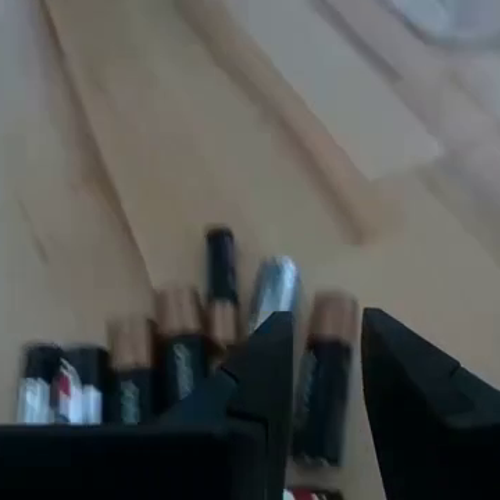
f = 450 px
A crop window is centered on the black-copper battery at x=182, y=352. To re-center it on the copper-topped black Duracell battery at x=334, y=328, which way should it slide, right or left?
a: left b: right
b
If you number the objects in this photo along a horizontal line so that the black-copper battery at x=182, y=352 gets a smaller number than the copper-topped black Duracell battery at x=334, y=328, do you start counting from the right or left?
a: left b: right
a
